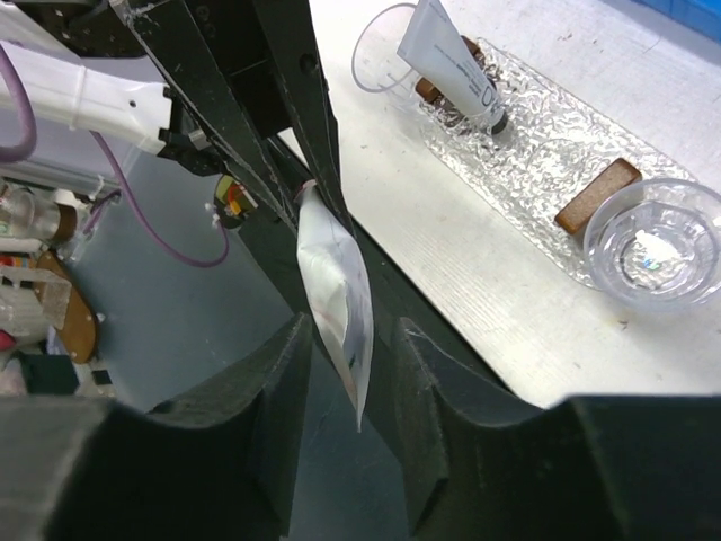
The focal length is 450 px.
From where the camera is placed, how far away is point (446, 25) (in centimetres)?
30.3

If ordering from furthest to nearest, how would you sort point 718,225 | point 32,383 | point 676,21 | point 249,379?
point 32,383 > point 676,21 > point 718,225 > point 249,379

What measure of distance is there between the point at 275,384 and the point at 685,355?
361 millimetres

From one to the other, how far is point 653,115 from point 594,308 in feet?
0.541

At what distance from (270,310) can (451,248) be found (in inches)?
9.92

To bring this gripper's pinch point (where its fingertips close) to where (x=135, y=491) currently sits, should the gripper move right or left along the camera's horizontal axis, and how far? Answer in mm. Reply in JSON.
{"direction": "left", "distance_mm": 18}

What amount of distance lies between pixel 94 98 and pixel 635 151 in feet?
1.634

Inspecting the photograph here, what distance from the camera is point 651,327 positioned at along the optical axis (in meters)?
0.345

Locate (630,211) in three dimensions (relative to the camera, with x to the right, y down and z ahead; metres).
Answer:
(0.184, -0.039, 0.298)

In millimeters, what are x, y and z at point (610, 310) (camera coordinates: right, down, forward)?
(207, 34, 362)

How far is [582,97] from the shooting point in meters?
0.390

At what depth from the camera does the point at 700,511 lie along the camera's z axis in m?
0.029

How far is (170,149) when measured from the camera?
484mm

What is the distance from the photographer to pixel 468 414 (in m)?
0.066

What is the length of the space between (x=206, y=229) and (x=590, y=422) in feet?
2.216

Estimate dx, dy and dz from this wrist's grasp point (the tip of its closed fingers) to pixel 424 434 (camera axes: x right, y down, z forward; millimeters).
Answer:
(16, 14, -62)

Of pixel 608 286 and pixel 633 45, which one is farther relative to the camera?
pixel 633 45

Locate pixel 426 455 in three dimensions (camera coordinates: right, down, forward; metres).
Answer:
(0.013, 0.036, 0.084)

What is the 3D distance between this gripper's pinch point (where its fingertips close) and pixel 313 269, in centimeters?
2.4

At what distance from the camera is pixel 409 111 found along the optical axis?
48.7 cm

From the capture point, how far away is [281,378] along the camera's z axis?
96 mm

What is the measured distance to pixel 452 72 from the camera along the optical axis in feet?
1.056

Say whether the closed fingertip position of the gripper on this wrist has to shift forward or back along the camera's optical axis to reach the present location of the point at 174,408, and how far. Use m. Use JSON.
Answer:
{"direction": "back", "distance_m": 0.082}

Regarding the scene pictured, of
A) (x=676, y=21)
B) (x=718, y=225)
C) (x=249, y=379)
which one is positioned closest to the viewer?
(x=249, y=379)

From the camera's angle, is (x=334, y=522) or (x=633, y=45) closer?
(x=633, y=45)

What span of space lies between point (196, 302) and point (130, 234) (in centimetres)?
22.9

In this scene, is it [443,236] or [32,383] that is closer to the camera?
[443,236]
